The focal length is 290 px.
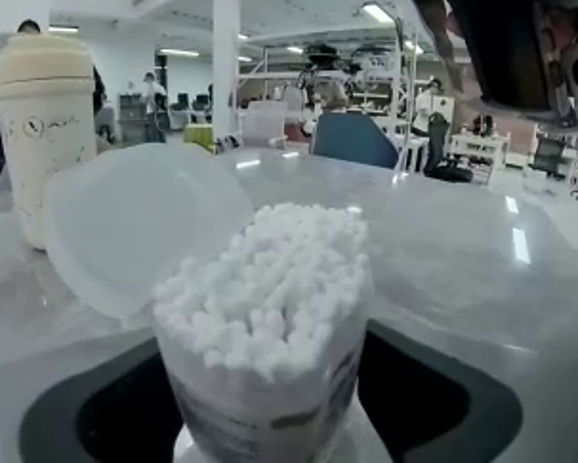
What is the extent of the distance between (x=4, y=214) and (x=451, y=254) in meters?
0.517

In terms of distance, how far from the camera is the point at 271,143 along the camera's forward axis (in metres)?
2.361

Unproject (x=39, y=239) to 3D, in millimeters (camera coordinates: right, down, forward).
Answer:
(-220, 15, 207)

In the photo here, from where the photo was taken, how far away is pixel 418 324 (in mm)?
182

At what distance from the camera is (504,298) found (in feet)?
0.670

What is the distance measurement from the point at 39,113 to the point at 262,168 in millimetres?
408

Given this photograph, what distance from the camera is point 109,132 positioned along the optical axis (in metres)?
2.430

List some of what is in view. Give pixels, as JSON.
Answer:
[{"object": "lid", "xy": [130, 231]}, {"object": "cotton swab container", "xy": [268, 332]}]

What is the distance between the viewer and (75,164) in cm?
19.9

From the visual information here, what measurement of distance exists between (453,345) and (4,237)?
406mm

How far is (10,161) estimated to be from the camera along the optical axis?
174 mm

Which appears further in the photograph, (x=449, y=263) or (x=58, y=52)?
(x=449, y=263)

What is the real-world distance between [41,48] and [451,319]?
356mm

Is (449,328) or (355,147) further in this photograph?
(355,147)

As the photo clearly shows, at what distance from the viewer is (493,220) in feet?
1.159

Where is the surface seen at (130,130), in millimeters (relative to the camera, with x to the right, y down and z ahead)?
(-3364, -2073, 5314)

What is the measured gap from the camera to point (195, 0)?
11.092 ft

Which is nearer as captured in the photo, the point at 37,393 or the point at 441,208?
the point at 37,393
